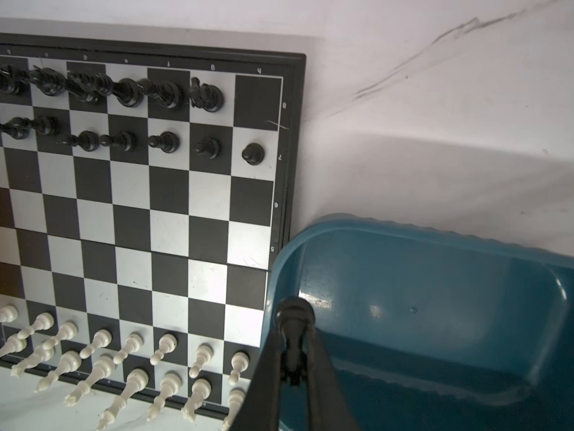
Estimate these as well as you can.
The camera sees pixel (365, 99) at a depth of eighteen centimetres.
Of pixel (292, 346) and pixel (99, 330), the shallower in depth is pixel (292, 346).
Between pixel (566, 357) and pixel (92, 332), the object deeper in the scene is pixel (92, 332).
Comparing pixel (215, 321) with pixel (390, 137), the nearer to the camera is pixel (390, 137).
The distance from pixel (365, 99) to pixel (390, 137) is three centimetres.
